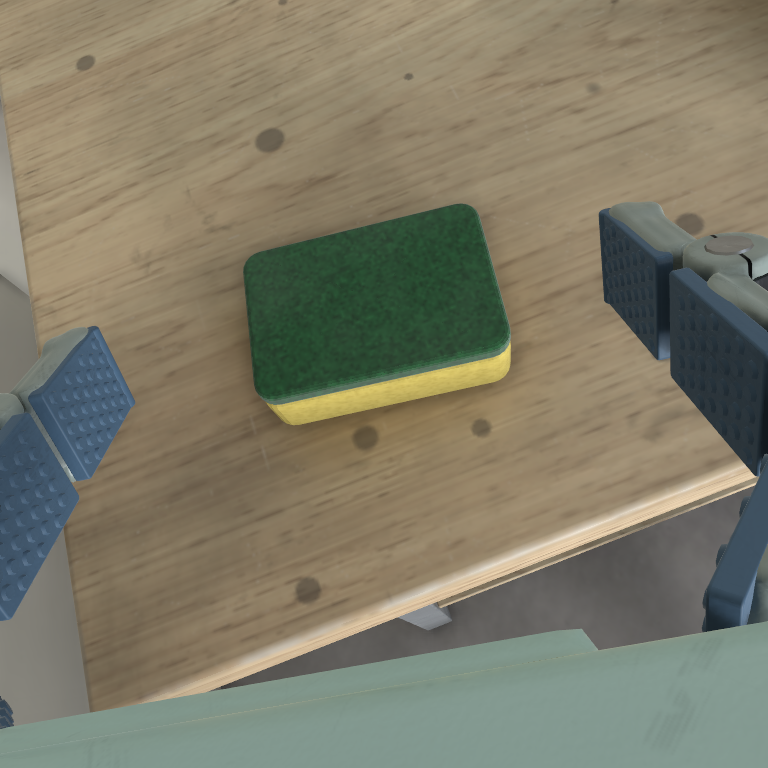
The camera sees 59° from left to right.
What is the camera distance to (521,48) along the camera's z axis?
0.329m

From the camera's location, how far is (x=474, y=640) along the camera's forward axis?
42.06 inches

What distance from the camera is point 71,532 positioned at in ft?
0.892

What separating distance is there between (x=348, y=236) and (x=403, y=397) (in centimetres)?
6.6

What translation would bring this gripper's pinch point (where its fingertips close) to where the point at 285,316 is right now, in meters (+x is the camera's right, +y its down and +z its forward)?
(-0.029, -0.010, 0.086)

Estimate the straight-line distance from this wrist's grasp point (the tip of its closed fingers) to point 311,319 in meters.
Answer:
0.086

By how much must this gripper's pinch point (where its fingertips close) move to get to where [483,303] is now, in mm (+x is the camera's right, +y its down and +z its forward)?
(44, -13, 74)

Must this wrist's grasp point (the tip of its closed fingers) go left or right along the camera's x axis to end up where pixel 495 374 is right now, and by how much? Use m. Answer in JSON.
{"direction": "right", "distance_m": 0.050}

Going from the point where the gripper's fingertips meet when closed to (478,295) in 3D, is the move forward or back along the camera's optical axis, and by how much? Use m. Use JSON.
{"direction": "forward", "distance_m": 0.076}

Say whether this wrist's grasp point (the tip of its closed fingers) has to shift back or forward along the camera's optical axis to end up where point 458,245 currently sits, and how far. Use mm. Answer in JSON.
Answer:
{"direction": "forward", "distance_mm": 85}

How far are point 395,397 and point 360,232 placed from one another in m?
0.066

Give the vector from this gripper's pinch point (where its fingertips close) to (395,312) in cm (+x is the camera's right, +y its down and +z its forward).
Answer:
(1.2, -1.0, 7.9)

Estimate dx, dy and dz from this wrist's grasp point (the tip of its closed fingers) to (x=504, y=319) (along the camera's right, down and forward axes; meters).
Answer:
(0.051, -0.007, 0.071)

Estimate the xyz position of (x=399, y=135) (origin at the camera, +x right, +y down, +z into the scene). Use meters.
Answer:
(0.007, -0.117, 0.321)

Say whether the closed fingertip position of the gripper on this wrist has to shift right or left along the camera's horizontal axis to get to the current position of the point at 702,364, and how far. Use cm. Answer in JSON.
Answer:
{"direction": "right", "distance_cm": 6.5}

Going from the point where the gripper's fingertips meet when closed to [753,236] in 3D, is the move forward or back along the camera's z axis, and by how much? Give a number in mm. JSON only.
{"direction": "back", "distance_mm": 40}

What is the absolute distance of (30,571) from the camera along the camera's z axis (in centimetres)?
13.0

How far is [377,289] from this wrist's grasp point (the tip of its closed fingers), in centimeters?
8.6

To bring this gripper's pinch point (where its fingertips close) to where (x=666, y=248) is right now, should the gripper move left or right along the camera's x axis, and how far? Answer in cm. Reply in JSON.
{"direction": "right", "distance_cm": 6.4}

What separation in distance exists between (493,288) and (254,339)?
0.296ft
